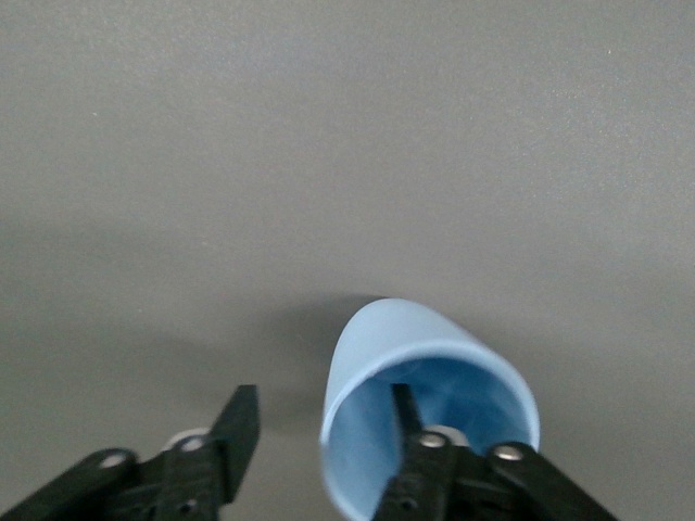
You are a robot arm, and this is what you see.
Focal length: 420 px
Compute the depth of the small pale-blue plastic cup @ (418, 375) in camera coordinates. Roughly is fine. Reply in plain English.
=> The small pale-blue plastic cup @ (418, 375) appears at a camera distance of 9 in.
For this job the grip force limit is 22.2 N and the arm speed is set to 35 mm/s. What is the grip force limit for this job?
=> The grip force limit is 22.2 N.
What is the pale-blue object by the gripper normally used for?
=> It is a cup, normally used for holding drinks.
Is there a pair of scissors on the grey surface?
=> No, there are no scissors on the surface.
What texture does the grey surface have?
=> Smooth with fine speckles
